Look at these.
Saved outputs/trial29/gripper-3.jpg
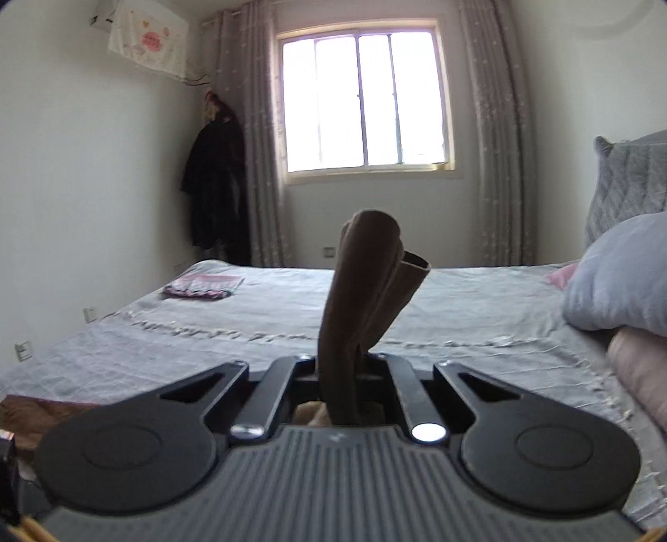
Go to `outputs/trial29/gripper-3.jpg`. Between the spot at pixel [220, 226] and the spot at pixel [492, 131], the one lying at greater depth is the spot at pixel [220, 226].
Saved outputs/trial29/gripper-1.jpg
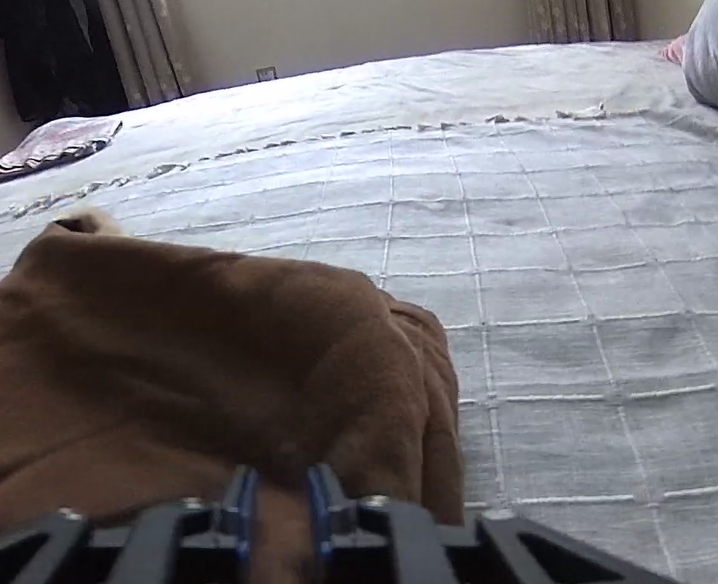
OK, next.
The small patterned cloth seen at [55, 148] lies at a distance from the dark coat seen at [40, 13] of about 1.19 metres.
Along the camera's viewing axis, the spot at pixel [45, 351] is 0.22 metres out.
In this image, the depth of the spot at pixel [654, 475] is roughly 0.23 metres.
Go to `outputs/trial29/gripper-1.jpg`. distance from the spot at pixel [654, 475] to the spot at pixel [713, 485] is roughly 0.03 metres
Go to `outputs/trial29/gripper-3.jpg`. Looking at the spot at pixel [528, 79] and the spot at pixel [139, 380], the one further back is the spot at pixel [528, 79].
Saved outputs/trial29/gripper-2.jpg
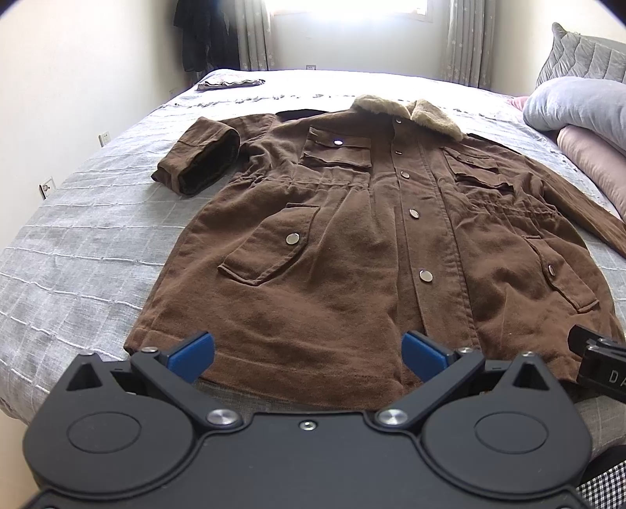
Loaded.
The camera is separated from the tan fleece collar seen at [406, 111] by 0.55 metres.
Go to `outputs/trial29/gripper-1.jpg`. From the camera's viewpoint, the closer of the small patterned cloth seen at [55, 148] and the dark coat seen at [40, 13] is the small patterned cloth.
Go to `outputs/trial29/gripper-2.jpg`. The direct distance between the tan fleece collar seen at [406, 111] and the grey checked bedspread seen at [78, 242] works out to 0.69 metres.
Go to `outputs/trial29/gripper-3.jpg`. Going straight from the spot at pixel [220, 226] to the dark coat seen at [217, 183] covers 0.33 metres.
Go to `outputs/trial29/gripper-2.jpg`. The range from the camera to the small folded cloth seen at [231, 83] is 1.09 metres.
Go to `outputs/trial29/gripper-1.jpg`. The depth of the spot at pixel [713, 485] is 0.22 metres.
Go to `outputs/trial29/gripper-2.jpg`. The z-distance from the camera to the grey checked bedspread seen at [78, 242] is 0.37 metres.
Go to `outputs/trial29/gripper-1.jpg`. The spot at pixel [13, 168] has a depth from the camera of 1.08 metres.
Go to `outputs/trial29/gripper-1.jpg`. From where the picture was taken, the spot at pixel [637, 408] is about 0.27 metres away.
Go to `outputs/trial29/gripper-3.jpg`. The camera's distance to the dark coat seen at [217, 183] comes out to 2.13 metres.
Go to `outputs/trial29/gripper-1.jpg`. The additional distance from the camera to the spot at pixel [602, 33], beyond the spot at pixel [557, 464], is 1.73 metres.
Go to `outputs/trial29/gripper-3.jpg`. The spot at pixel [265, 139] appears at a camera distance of 2.19 metres.
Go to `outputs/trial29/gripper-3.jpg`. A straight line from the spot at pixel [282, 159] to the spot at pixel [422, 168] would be 1.10 metres long.
